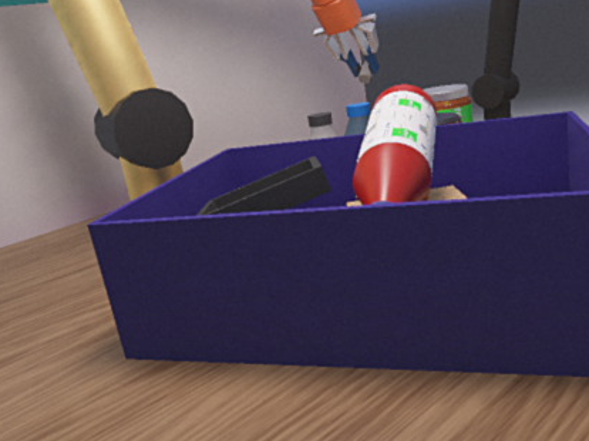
At what distance from the camera does the bottle seen at (397, 148) appear? Report lengths in m.
Answer: The bottle seen at (397, 148) sits about 0.397 m away.
Using depth, how far is the bottle seen at (397, 148) from the tray seen at (276, 194)? Report lengths in m.
Answer: Approximately 0.104 m.
Quick one: depth of the tray seen at (276, 194)? Report lengths in m.
Answer: Depth: 0.432 m.
The point at (283, 152) or the point at (142, 34): which one is nearer the camera?
Answer: The point at (283, 152) is in front.
